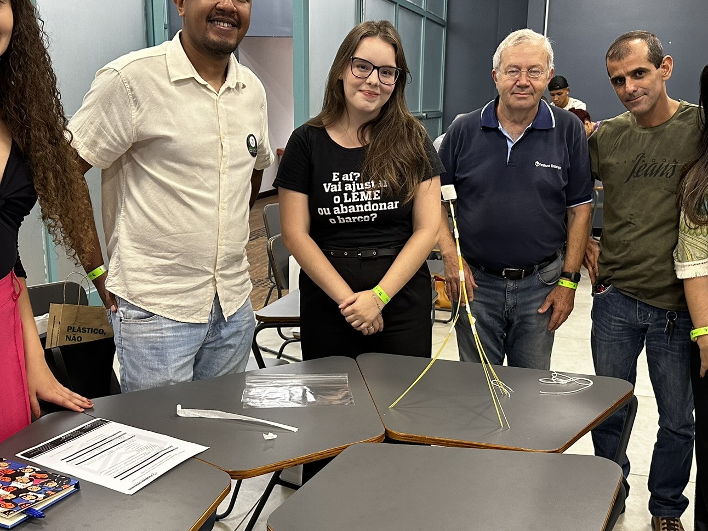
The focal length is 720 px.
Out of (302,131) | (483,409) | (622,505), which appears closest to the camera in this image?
(622,505)

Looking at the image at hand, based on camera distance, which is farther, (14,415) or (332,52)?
(332,52)

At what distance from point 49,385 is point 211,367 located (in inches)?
20.3

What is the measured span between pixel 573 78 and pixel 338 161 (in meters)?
7.36

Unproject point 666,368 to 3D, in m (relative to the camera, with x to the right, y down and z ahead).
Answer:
(1.00, 0.33, 2.25)

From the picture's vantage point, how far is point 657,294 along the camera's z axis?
2193mm

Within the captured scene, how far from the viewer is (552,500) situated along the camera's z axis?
1.30 metres

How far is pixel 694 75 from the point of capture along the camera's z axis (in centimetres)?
832

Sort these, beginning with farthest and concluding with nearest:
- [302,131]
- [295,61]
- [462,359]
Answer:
1. [295,61]
2. [462,359]
3. [302,131]

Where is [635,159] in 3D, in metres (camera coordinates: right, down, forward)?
(0.87, -0.32, 2.21)

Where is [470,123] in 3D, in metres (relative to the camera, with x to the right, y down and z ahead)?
(0.40, -0.48, 2.45)

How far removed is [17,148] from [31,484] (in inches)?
26.5

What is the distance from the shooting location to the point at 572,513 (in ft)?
4.15

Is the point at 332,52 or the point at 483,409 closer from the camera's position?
the point at 483,409

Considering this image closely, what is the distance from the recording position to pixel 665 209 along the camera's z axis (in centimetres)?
214

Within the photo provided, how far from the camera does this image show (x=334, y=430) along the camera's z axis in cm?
159

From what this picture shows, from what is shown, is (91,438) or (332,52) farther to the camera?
(332,52)

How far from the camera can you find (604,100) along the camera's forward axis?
8.53 meters

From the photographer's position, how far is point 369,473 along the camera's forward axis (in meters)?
1.40

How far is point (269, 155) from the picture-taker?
216 cm

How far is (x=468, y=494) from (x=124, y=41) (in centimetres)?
434

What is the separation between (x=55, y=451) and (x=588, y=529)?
1.03 meters

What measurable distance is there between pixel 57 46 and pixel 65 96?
29 cm
